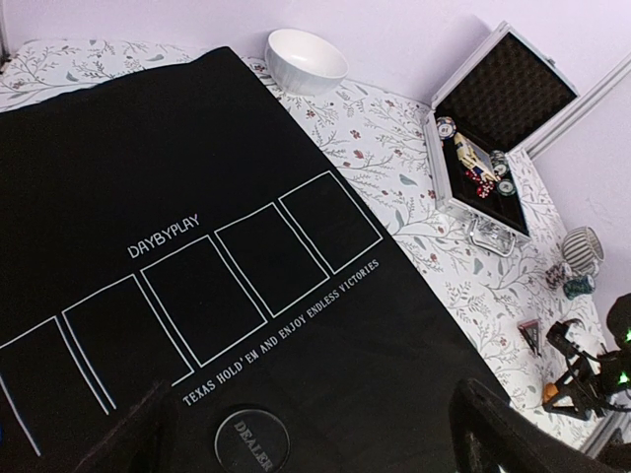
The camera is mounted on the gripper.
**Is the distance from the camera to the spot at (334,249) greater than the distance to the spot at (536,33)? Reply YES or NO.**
NO.

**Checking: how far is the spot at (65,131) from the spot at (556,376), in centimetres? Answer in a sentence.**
It comes to 75.0 centimetres.

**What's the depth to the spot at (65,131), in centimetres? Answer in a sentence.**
I'd say 27.6 centimetres.

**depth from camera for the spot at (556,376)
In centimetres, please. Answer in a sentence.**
The depth is 41.1 centimetres.

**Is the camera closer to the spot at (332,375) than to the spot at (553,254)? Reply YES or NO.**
YES.

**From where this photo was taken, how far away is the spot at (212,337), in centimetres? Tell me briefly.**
Looks like 25.5 centimetres.

